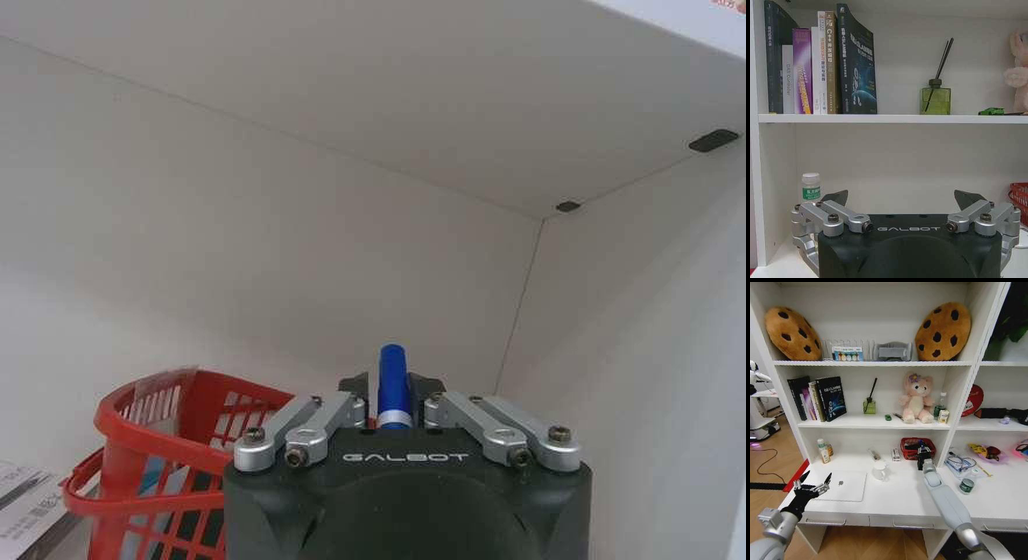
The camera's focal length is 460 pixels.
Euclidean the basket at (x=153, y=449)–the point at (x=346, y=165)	27.4 cm
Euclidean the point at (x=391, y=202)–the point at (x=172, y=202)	18.7 cm
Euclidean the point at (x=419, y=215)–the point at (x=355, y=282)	8.1 cm
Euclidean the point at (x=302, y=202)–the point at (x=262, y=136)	6.6 cm
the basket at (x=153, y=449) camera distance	20.2 cm
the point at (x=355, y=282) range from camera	39.5 cm
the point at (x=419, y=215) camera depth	39.9 cm
